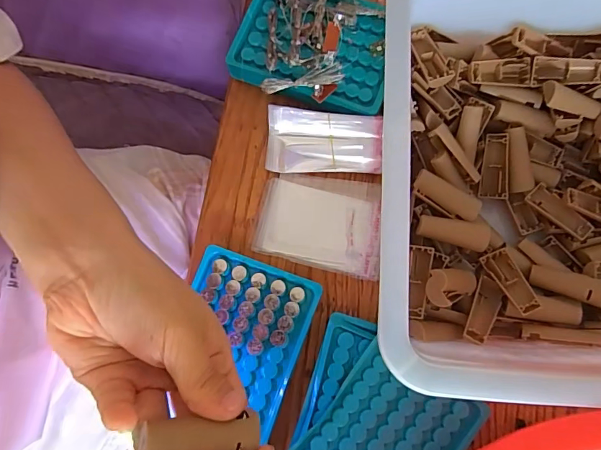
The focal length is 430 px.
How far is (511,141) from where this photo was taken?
1.050 feet

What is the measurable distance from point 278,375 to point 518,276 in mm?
189

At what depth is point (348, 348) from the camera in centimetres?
31.4

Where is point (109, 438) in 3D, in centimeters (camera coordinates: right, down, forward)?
(-14.9, 16.8, 34.6)

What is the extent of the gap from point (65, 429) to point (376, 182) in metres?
0.297

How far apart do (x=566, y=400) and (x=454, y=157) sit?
0.170 metres

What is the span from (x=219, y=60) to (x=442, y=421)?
0.393 metres

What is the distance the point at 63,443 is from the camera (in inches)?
12.69

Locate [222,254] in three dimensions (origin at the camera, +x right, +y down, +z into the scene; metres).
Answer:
(-0.060, 0.023, 0.337)

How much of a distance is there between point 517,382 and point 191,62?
418mm

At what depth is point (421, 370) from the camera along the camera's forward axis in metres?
0.217

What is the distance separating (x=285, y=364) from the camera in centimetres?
32.1

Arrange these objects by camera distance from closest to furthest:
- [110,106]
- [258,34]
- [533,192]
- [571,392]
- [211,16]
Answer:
[571,392] < [533,192] < [258,34] < [211,16] < [110,106]

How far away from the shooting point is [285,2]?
1.202ft

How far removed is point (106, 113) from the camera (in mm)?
496

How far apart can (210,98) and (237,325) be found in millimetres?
304

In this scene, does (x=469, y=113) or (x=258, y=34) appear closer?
(x=469, y=113)

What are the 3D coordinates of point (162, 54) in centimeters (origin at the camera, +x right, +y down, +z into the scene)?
(-14.3, -17.7, 45.5)

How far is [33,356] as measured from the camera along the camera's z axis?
0.277 meters

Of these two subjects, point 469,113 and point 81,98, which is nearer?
point 469,113

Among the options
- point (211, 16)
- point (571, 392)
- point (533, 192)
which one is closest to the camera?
point (571, 392)

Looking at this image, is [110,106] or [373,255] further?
[110,106]

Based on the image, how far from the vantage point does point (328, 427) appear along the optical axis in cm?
29.5
